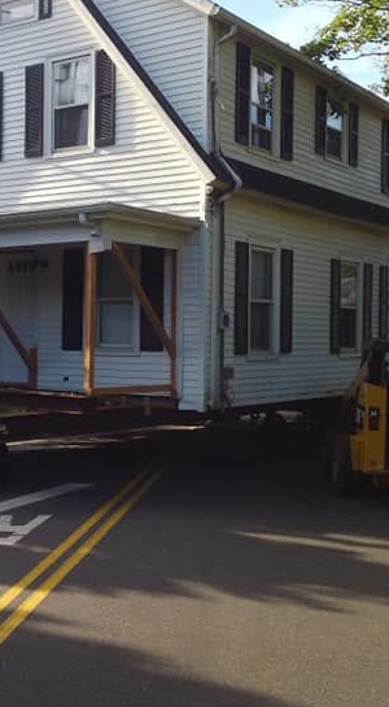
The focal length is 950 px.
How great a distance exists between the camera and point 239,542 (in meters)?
9.44

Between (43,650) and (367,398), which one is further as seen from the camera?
(367,398)

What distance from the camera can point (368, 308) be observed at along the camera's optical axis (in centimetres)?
1968

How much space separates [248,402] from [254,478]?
1.48 meters

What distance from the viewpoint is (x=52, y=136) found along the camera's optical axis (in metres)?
15.9

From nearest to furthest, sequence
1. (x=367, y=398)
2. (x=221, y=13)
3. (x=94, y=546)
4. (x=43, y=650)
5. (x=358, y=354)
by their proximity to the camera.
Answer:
(x=43, y=650)
(x=94, y=546)
(x=367, y=398)
(x=221, y=13)
(x=358, y=354)

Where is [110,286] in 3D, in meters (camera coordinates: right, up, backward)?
(-1.34, 1.08, -15.09)

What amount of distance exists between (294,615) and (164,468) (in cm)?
773

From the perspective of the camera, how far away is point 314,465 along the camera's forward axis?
15.5 meters

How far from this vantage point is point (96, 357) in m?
15.0

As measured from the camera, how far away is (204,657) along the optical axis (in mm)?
6011

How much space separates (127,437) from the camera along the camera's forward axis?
61.0 ft

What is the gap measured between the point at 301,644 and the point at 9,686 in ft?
6.55

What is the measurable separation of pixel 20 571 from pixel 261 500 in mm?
4615

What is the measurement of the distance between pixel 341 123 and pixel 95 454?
328 inches

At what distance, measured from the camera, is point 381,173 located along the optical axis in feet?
69.0

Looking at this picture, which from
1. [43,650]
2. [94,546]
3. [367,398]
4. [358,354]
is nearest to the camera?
[43,650]

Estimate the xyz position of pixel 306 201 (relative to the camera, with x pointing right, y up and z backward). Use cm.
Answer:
(189, 257, -1607)

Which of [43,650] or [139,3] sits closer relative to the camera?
[43,650]

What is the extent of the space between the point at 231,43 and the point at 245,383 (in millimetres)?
5386

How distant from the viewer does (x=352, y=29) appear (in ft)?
61.2

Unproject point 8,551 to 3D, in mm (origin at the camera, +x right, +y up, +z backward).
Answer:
(-1741, -1853, -8808)

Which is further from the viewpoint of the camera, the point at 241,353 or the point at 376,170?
the point at 376,170
